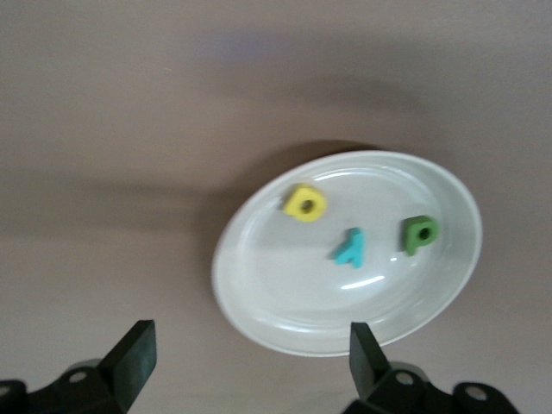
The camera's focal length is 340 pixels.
### Looking at this frame, how far are the fingertips from the beige plate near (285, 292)? Reply in plain English.
Measured at the fingertips, my distance to the beige plate is 11.8 cm.

